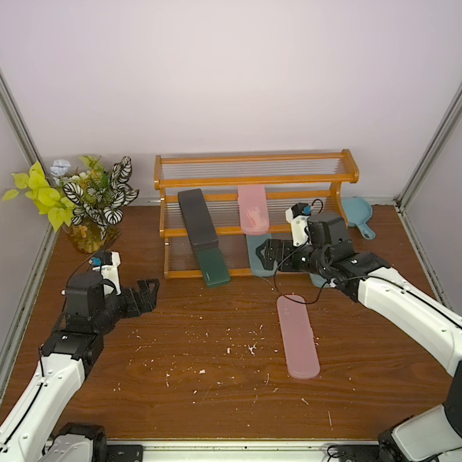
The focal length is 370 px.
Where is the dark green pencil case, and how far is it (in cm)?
(214, 269), 103.0 cm
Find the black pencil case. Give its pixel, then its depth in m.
(202, 233), 0.942 m
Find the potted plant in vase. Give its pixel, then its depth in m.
(84, 202), 0.880 m
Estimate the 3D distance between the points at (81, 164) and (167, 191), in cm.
24.5
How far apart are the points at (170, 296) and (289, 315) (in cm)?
32.6
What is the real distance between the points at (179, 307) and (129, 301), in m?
0.271
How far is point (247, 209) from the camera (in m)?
0.974
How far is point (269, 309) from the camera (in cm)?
97.8
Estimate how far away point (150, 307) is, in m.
0.747
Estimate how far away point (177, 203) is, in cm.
100.6
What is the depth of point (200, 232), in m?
0.943
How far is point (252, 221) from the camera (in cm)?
94.6
